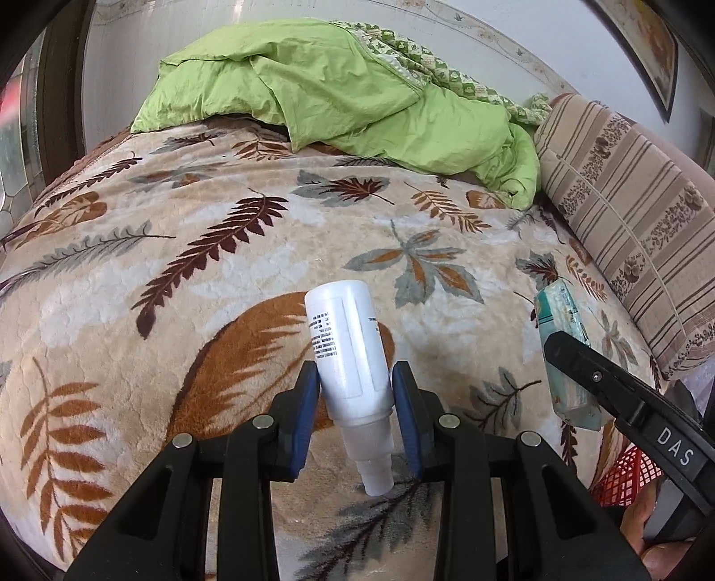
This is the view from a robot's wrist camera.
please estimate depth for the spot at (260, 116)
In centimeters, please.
~43.0 cm

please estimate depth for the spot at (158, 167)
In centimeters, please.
~32.5 cm

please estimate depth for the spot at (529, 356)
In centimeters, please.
~23.3 cm

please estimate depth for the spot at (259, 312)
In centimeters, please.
~19.6 cm

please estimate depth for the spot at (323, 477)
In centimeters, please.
~12.6 cm

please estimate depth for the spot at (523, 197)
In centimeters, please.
~56.1 cm

